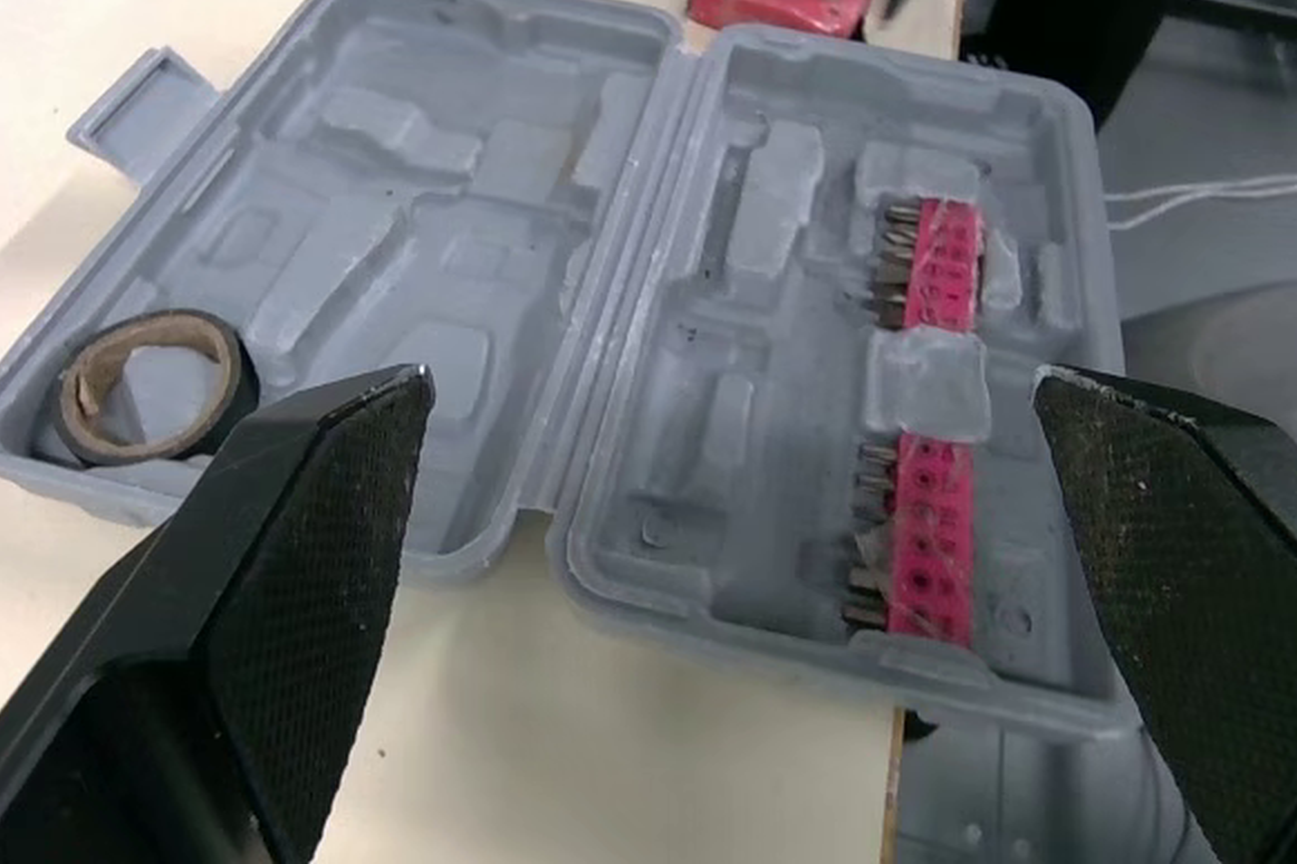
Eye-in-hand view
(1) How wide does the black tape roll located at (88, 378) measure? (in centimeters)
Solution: 4.2 cm
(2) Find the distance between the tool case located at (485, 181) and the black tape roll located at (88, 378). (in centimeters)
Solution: 11.0 cm
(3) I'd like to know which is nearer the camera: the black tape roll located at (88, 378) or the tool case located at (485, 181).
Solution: the black tape roll
